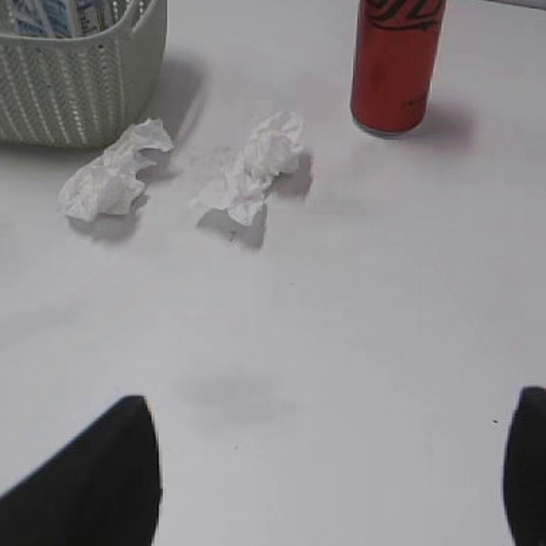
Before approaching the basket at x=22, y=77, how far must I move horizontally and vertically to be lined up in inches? Move the gripper 6.9 inches to the left and 0.9 inches up.
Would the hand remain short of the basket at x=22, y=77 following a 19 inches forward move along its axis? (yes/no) No.
